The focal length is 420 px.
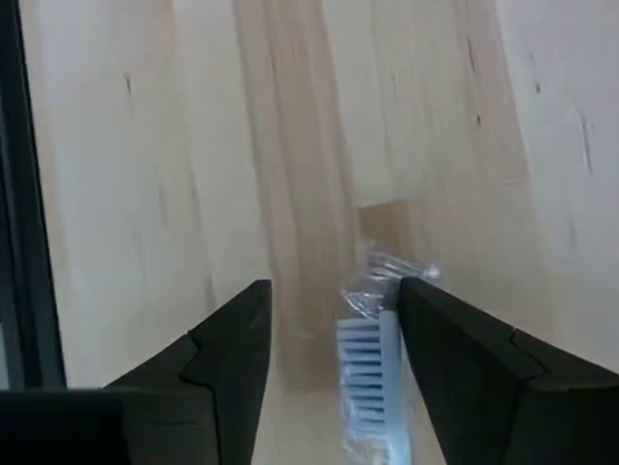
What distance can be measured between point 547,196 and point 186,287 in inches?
3.86

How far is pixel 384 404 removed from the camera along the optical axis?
10.5 centimetres

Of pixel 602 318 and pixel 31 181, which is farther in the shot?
pixel 31 181

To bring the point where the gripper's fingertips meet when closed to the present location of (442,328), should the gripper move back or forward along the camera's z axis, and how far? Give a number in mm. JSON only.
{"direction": "back", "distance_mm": 27}

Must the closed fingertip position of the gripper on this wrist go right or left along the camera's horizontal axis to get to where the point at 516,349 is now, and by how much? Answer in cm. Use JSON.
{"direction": "right", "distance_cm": 2.4}

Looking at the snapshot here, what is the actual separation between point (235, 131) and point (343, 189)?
0.114 ft

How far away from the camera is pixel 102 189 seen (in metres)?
0.12

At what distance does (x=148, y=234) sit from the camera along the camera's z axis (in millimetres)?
122

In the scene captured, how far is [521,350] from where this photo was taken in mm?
68

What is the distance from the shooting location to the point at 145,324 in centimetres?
12.2

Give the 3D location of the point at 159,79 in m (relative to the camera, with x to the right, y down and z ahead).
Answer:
(-0.044, -0.045, 0.121)

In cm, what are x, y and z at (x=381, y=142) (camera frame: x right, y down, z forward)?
(1.9, -2.3, 11.0)

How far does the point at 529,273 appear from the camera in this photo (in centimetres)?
10.3

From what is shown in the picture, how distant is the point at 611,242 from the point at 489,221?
2.8cm

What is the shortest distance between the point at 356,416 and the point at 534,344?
52 mm

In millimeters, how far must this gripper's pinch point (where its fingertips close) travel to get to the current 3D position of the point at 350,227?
19

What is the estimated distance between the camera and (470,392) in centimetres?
7.3

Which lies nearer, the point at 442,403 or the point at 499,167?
the point at 442,403

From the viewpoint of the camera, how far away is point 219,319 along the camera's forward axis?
0.08 m

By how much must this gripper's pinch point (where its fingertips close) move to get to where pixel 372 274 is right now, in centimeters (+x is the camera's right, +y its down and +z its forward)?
(0.7, -0.7, 0.0)

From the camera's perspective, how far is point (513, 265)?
10.4cm

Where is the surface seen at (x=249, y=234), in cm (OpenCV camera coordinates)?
(-1.7, 0.0, 11.6)

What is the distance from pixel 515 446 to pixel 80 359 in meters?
0.12

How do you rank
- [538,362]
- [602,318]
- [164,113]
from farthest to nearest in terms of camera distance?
[164,113], [602,318], [538,362]

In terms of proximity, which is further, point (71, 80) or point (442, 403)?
point (71, 80)

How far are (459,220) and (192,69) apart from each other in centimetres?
8.5

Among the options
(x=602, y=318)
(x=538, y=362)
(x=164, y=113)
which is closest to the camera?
(x=538, y=362)
